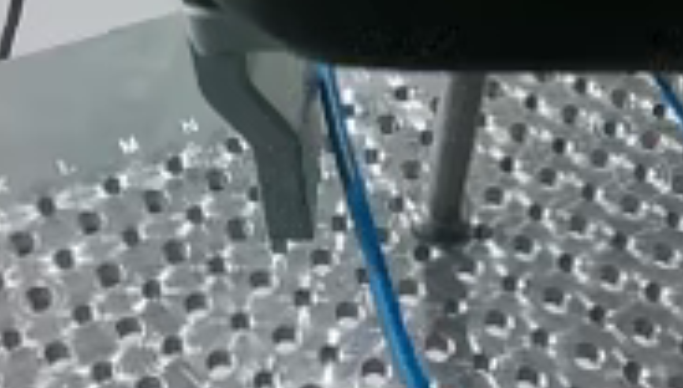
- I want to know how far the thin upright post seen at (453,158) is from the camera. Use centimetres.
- 32 cm
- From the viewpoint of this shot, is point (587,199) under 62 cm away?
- yes
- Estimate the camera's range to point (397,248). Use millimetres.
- 351 mm
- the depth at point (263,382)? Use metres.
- 0.33 m
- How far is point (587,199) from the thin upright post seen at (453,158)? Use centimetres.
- 6 cm
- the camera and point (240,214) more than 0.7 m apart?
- no
